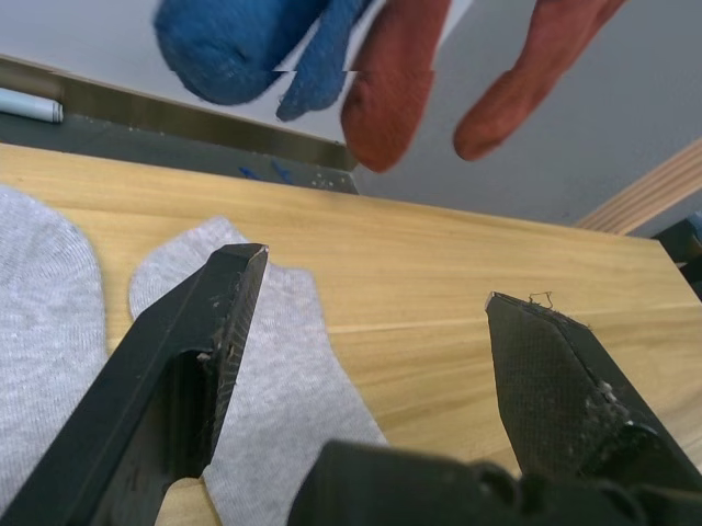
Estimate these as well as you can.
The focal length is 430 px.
Query: Guess how far the surface at (576, 384) is from the lens. Roughly is fine.
Result: Approx. 69 millimetres
Query: depth from camera for the surface at (48, 333)
Roughly is fine.
Result: Approx. 171 millimetres
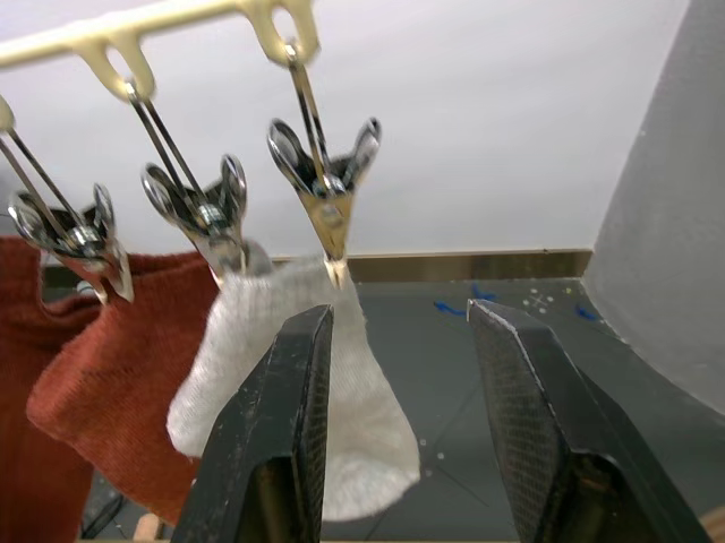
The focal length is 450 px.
Query: Guess how far the surface at (621, 438) is from the lens. Roughly is fine.
Result: Approx. 63 millimetres
Query: depth from camera for the surface at (613, 204)
Roughly is fine.
Result: Approx. 885 millimetres
